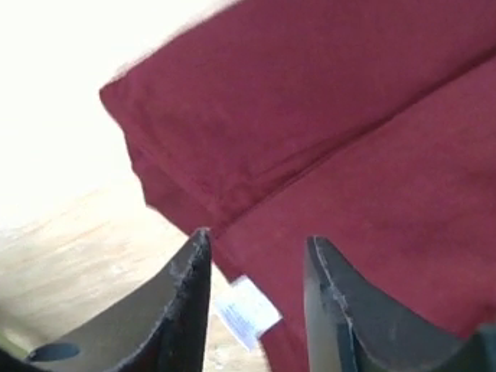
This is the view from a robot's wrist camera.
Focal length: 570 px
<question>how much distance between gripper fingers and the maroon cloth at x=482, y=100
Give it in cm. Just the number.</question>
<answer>12.0</answer>
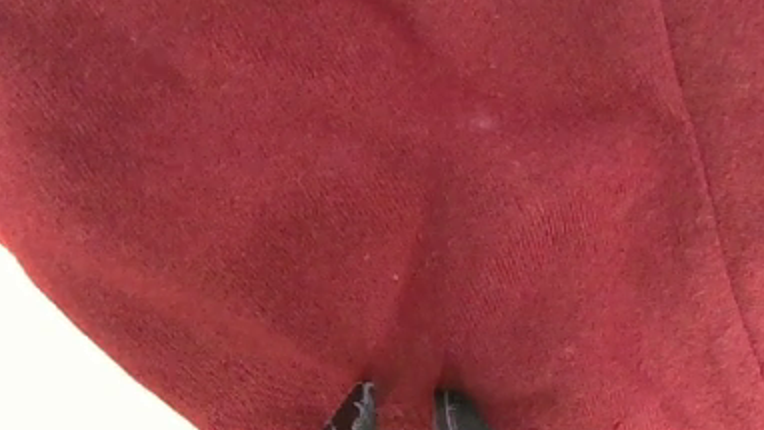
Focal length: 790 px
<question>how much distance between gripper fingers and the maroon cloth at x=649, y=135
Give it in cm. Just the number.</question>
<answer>6.6</answer>
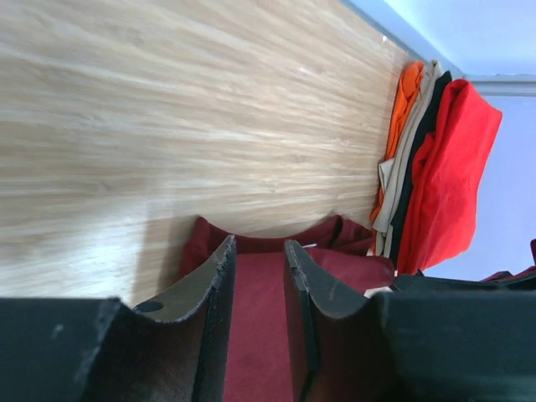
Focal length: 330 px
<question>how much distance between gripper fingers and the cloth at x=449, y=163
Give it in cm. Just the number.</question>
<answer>28.5</answer>
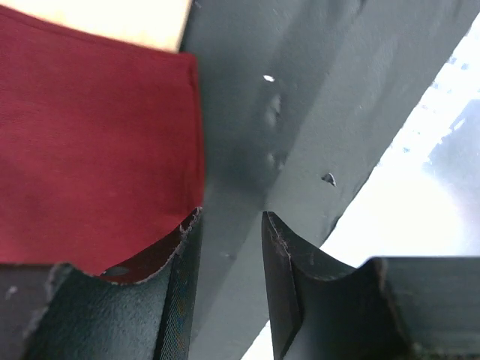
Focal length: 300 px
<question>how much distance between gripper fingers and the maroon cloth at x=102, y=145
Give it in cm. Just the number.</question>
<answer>7.1</answer>
